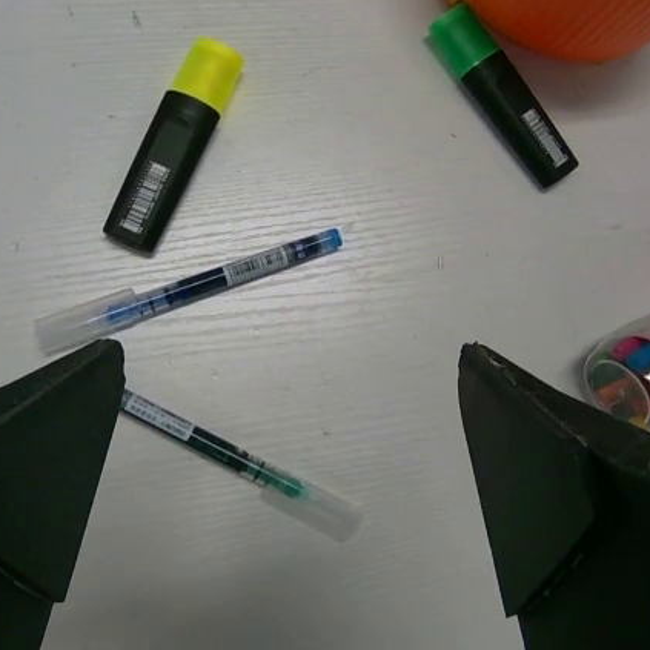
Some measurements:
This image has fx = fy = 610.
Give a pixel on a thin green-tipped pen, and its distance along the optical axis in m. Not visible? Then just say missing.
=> <238, 463>, 0.263 m
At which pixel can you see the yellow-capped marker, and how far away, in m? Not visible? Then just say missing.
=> <175, 145>, 0.273 m
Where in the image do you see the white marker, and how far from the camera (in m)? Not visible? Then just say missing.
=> missing
